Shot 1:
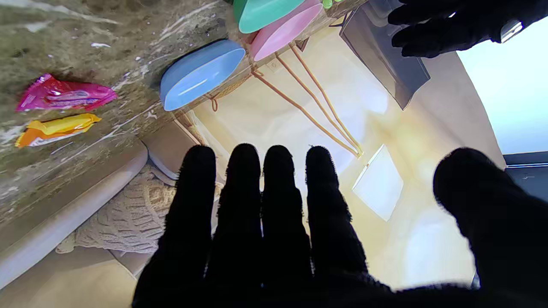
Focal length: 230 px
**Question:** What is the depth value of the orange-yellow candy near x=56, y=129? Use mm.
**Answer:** 226 millimeters

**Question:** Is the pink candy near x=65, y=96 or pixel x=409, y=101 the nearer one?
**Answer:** the pink candy near x=65, y=96

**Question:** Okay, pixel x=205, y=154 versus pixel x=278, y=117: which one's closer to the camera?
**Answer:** pixel x=205, y=154

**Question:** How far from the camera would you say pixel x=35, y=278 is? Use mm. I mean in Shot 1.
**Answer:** 414 millimeters

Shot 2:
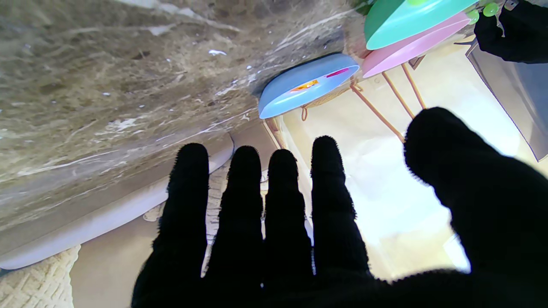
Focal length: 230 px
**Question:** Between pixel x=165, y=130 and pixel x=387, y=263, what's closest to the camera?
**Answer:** pixel x=165, y=130

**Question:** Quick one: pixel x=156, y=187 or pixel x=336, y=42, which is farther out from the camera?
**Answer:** pixel x=156, y=187

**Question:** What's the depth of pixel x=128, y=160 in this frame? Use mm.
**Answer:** 350 millimeters

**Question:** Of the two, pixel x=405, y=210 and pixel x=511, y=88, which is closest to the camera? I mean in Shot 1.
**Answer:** pixel x=405, y=210

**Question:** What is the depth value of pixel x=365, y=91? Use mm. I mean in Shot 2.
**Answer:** 686 millimeters

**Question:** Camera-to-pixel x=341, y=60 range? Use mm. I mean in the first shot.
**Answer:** 854 millimeters

